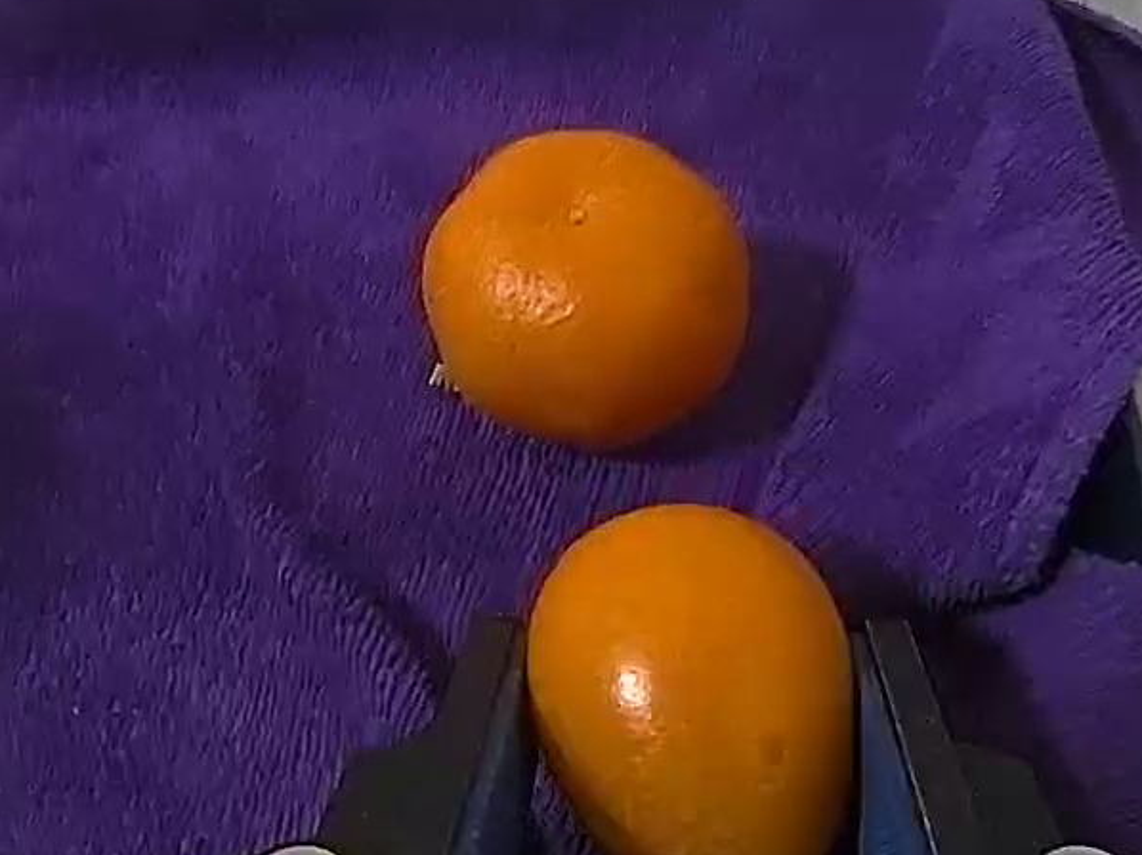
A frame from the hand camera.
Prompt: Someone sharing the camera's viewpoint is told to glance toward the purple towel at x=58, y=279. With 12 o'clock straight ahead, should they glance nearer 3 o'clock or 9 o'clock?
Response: 9 o'clock

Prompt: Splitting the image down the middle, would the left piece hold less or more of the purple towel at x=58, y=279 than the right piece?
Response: more

